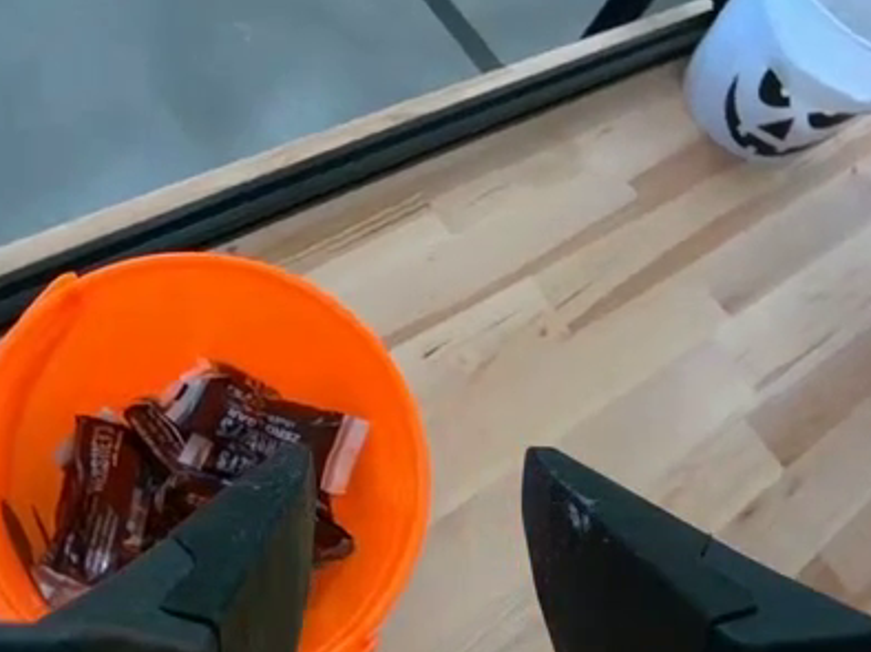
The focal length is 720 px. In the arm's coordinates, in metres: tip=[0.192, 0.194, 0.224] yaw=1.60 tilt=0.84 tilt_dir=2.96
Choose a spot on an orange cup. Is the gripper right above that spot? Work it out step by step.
Orange cup: pixel (122, 323)
Going straight down, the gripper lands at: (262, 639)
Gap right in the picture ≈ -0.069 m
Gap up in the picture ≈ 0.099 m
Picture right, in the arm's axes = (cos(yaw), sin(yaw)) = (cos(1.60), sin(1.60)) = (-0.029, 1.000)
Picture up, in the arm's axes = (-sin(yaw), cos(yaw)) = (-1.000, -0.029)
Move = gap right · picture right + gap up · picture up = -0.069 · (-0.029, 1.000) + 0.099 · (-1.000, -0.029) = (-0.097, -0.072) m
Target = tip + move = (0.192, 0.194) + (-0.097, -0.072) = (0.095, 0.122) m
Distance to move = √((-0.097)² + (-0.072)²) = 0.121 m
Lined up (within 0.02 m)? 0.121 ≥ 0.02, so no
